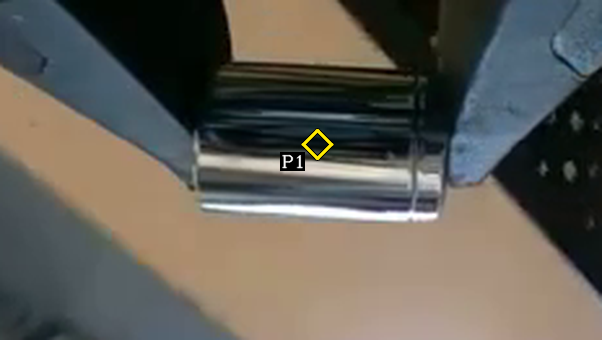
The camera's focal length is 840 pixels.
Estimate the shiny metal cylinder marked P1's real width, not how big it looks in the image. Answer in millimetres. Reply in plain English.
Maybe 16mm.
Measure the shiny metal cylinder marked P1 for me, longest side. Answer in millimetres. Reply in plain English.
27mm end to end.
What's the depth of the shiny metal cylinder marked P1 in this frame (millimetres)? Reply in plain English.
I'd say 90mm.
